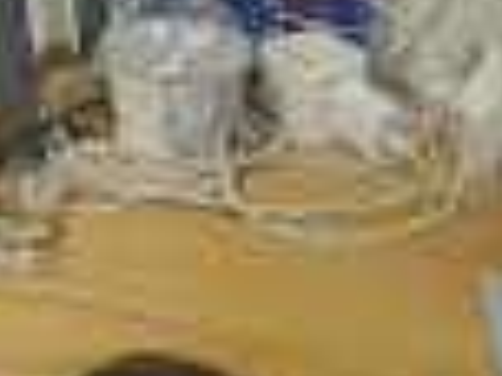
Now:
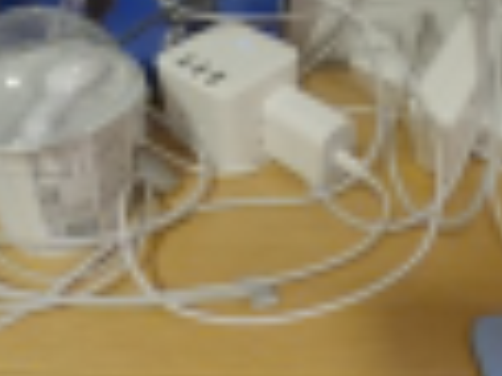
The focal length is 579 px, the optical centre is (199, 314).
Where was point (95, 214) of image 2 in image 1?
[201, 143]
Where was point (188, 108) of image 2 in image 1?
[279, 84]
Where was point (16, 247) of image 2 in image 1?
[133, 159]
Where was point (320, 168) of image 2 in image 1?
[374, 144]
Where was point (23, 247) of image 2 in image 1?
[138, 160]
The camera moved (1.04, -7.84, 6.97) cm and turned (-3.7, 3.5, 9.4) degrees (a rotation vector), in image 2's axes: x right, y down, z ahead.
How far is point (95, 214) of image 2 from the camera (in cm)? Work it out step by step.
Match in image 1: (201, 143)
Lens distortion: too large to triangulate
Estimated depth ≈ 26.8 cm
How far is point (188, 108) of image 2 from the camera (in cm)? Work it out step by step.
Match in image 1: (279, 84)
Lens distortion: too large to triangulate
Estimated depth ≈ 30.4 cm
